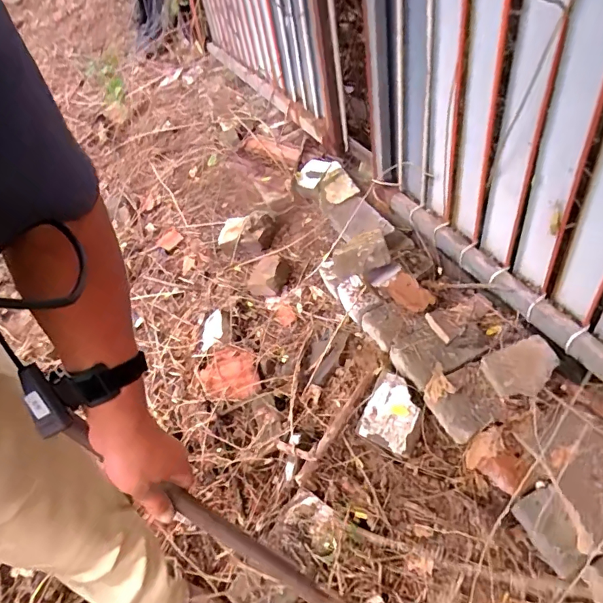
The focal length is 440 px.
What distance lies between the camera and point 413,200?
119.9cm

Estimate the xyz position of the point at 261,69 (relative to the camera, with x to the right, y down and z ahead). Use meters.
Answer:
(-0.178, -1.041, 1.988)

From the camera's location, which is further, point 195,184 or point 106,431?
point 195,184

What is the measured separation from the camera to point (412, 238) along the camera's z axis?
1.191 meters

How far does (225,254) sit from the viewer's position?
1495 mm

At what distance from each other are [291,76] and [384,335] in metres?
1.208

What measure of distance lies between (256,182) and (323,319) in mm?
667

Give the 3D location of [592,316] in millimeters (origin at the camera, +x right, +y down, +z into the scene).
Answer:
(539, 29, 821)

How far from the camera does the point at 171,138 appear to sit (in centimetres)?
218.4

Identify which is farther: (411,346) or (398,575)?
(411,346)

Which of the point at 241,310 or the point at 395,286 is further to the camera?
the point at 241,310

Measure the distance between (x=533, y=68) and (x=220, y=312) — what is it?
927 mm

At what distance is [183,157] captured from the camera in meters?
1.919

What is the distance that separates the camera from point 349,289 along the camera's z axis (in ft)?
3.730

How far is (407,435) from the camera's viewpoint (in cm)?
88.5

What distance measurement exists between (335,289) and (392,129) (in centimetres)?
55.3

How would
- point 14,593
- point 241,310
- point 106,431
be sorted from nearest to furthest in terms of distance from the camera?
point 106,431, point 14,593, point 241,310

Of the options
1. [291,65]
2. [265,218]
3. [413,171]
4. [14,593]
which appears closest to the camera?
[14,593]

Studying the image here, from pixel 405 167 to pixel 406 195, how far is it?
7.7 centimetres

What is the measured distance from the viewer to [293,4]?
1.463 m

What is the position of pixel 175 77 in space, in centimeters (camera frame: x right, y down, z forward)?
(-72.9, -129.6, 256.2)

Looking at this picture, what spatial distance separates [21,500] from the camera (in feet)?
1.564

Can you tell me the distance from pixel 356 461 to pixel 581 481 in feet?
1.357
